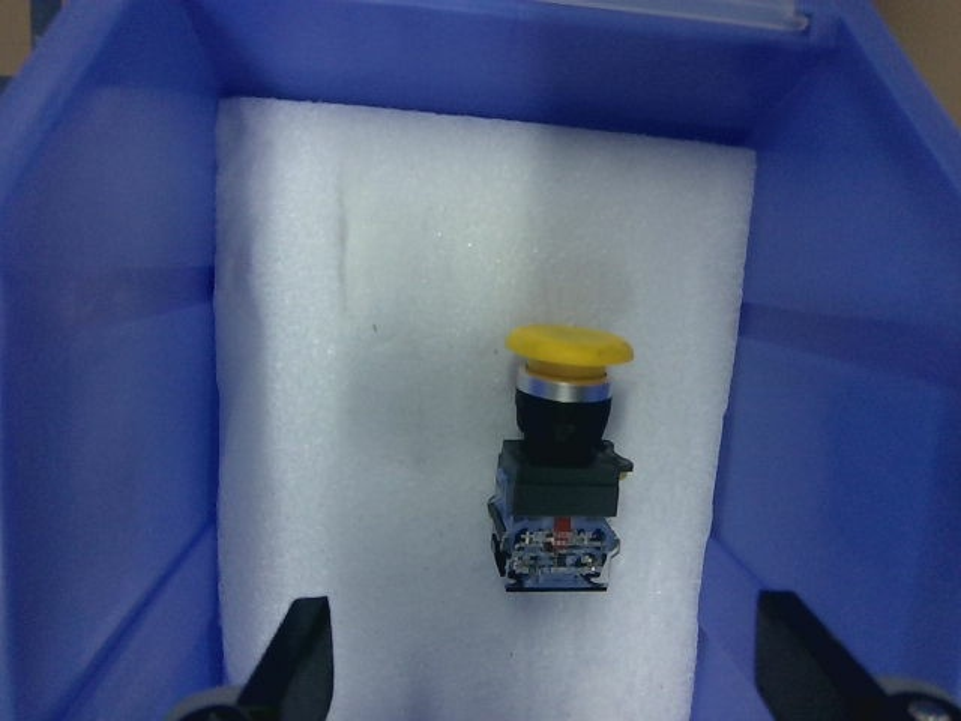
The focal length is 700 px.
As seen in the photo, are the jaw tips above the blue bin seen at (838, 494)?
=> no
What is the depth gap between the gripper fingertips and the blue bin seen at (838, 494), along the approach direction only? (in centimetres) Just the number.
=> 2.2
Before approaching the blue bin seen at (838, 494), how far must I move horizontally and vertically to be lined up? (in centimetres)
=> 7.9 right, 2.1 up
